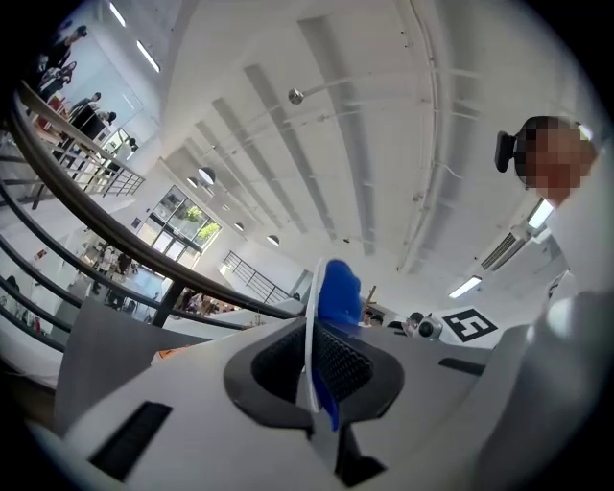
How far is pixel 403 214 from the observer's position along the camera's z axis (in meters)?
2.693

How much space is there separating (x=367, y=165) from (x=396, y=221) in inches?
56.01

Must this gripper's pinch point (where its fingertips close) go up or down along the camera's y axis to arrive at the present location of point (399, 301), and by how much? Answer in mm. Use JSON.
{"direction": "down", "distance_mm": 1535}

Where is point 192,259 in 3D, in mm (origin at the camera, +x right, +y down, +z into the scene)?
(-5675, 545, 6104)

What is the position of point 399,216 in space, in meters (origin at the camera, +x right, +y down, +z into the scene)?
(2.005, -0.699, 2.805)

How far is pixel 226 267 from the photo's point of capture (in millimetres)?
6815

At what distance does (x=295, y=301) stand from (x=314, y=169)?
3833 millimetres

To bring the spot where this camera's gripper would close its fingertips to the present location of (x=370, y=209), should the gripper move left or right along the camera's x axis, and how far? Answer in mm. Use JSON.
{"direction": "right", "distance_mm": 1502}

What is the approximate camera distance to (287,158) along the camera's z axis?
130.77 inches

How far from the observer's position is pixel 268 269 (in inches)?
245.51

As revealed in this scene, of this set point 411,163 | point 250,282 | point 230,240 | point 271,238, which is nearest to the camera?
point 411,163

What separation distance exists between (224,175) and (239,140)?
91.88 inches

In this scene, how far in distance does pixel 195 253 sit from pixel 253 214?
3.576 metres

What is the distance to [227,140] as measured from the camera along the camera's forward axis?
3419 mm

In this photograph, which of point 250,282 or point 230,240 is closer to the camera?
point 250,282

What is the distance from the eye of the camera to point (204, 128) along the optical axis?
3.223 m

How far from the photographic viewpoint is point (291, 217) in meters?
5.593

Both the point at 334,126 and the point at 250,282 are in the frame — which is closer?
the point at 334,126

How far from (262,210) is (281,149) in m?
3.403

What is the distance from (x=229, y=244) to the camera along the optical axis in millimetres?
7042

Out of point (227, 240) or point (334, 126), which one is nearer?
point (334, 126)

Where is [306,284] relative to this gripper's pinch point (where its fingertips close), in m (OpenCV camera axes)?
(-0.028, 1.379, 5.562)

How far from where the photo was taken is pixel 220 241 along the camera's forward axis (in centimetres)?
668.1

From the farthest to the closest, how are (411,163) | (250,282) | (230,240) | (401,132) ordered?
(230,240), (250,282), (411,163), (401,132)

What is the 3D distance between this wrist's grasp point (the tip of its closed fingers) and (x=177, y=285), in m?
0.755

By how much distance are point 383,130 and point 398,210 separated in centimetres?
161.1

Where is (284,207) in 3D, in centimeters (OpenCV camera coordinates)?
(-82.9, -150.3, 519.0)
